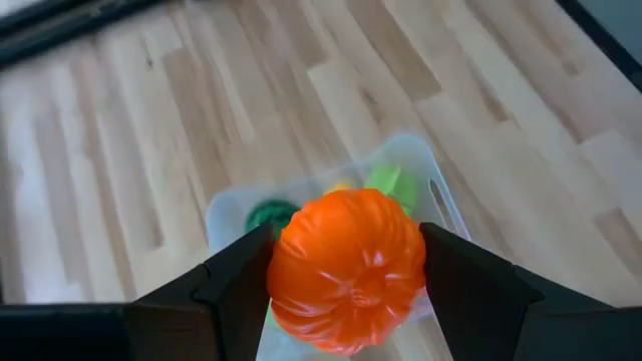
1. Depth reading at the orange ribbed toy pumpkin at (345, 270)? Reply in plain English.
The camera is 89 millimetres from the orange ribbed toy pumpkin at (345, 270).
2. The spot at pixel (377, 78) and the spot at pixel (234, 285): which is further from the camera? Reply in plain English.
The more distant is the spot at pixel (377, 78).
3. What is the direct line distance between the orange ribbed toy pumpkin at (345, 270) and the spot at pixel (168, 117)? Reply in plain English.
The distance is about 391 millimetres.
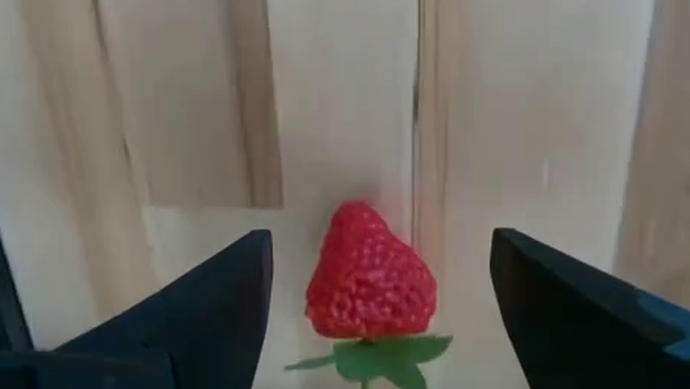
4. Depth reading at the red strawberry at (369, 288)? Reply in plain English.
The camera is 116 millimetres from the red strawberry at (369, 288).
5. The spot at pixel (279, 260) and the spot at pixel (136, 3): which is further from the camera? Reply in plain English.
The more distant is the spot at pixel (279, 260).
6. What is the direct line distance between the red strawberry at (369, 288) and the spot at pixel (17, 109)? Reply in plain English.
The distance is about 117 millimetres.
